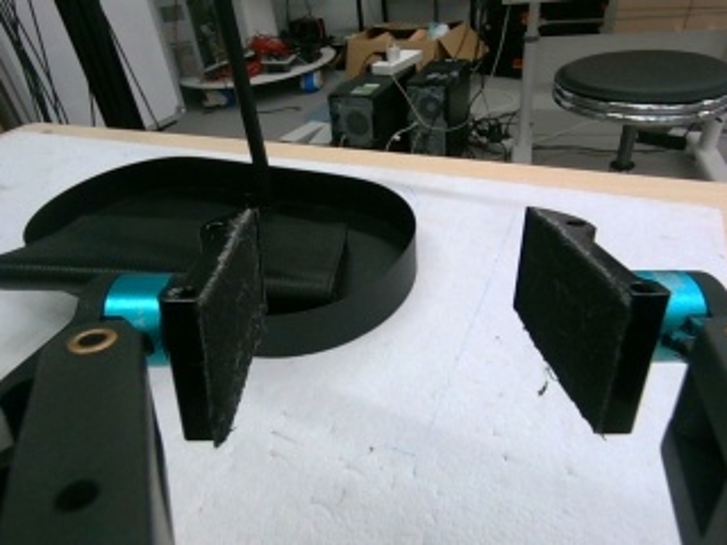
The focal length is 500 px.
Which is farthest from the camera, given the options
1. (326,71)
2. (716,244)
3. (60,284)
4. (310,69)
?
(326,71)

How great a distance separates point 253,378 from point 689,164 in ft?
6.23

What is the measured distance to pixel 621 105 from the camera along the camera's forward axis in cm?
86.8

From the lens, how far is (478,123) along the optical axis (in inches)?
79.47

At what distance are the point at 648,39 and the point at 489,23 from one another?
1300mm

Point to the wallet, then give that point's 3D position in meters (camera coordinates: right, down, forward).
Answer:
(166, 248), at (-0.114, -0.014, 0.282)

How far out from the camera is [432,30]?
8.515ft

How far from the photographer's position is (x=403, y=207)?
0.32 meters

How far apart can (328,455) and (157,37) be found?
8.690ft

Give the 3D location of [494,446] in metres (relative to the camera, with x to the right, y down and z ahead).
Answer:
(0.054, 0.072, 0.206)

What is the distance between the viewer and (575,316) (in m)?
0.09

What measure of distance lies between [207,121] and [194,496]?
284.0 cm

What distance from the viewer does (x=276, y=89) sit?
10.396 feet

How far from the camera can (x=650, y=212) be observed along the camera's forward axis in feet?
1.10

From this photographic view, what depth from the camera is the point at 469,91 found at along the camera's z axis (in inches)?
74.55

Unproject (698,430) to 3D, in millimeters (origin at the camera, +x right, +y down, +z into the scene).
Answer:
(48, 23, 71)

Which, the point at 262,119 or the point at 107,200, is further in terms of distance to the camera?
the point at 262,119

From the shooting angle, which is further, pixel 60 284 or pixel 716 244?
pixel 716 244
